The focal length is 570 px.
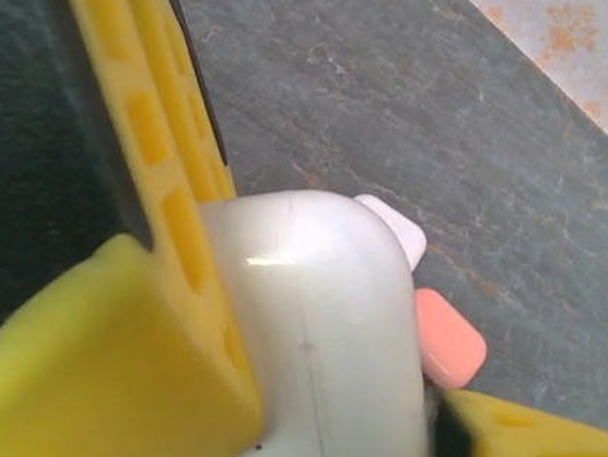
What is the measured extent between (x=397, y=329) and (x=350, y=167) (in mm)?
353

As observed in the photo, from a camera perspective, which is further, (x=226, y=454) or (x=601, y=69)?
(x=601, y=69)

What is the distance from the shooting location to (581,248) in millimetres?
454

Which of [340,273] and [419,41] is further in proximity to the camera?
[419,41]

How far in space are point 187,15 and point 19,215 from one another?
447mm

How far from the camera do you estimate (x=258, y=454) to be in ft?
0.238

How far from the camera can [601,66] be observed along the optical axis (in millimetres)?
551

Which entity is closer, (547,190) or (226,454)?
(226,454)

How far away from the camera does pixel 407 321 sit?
0.076 m

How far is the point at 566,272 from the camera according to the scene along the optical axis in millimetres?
436

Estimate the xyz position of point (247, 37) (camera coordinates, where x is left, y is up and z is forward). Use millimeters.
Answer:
(47, 157, 459)

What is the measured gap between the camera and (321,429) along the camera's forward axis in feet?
0.238

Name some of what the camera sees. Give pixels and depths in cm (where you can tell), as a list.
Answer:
- coral case [451, 340]: 34.7 cm
- pale pink case [397, 228]

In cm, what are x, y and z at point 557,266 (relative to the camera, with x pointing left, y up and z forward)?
(-19.1, -2.8, 43.7)

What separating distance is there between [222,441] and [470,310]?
1.130 feet

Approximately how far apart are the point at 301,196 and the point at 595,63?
576mm

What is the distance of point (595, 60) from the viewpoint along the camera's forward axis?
1.813ft

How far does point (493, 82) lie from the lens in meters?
0.533
